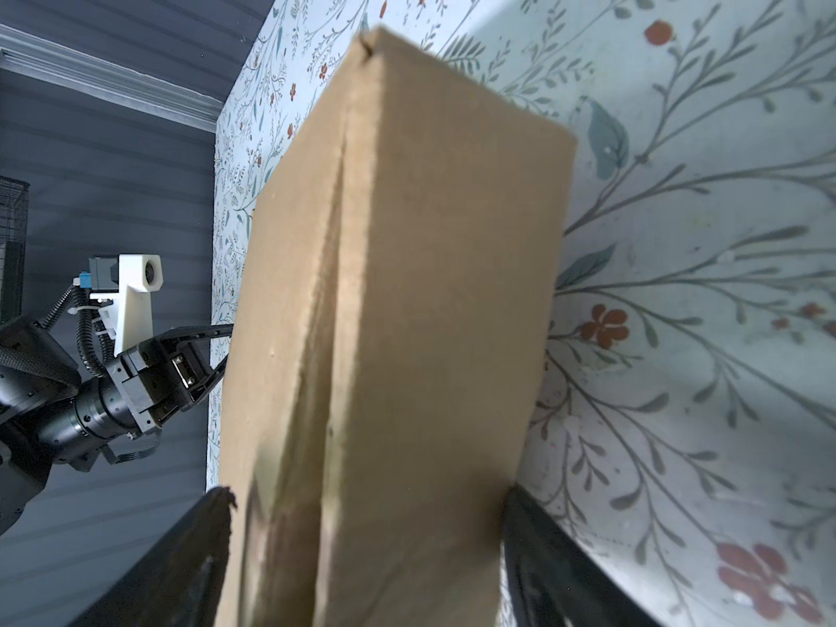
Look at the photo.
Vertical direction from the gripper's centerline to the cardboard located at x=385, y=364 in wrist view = up
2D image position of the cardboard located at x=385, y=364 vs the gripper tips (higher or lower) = higher
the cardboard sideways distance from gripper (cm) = 0.5 to the right
